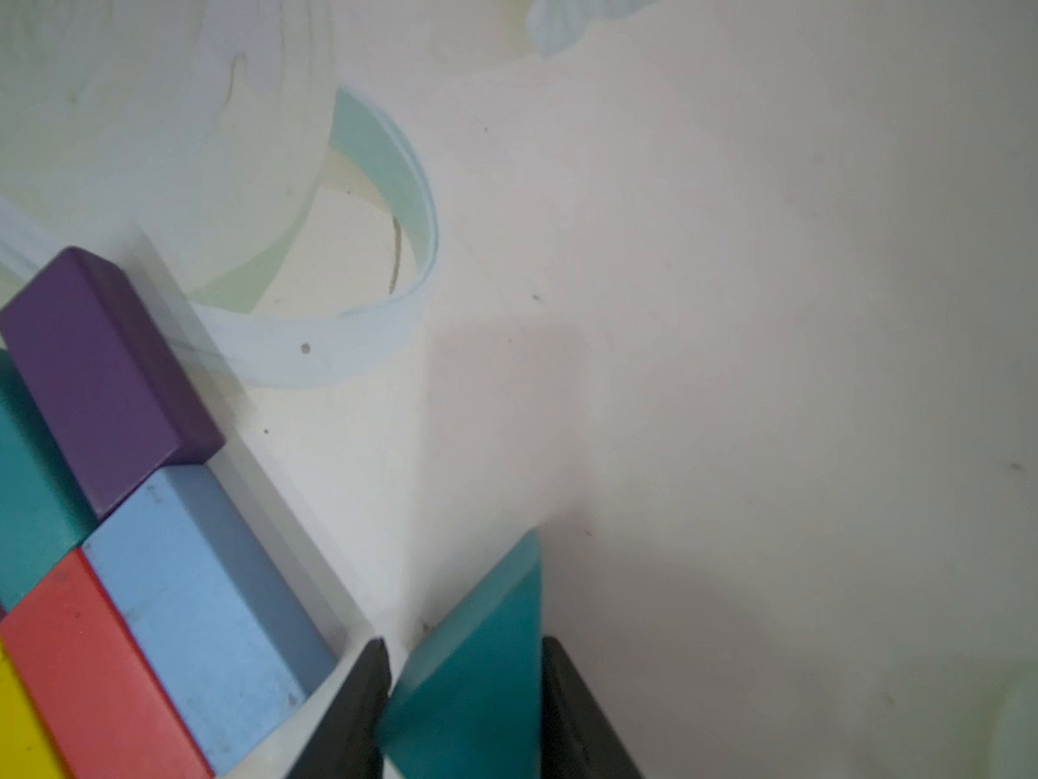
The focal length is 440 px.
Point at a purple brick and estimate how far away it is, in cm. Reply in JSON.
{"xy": [128, 417], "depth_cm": 10.5}
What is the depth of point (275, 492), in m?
0.11
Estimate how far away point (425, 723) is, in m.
0.08
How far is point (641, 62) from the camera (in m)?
0.11
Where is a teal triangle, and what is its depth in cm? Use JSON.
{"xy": [460, 720], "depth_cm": 7.7}
